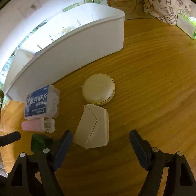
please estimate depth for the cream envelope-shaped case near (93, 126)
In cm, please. 11.5
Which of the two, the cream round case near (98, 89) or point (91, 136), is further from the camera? cream round case near (98, 89)
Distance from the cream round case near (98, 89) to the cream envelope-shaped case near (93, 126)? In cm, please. 5.6
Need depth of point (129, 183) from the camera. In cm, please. 9.1
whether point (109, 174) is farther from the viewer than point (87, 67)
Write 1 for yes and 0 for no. 0
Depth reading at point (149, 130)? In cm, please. 11.4
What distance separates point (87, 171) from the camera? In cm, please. 11.6
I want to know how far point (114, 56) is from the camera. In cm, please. 17.5
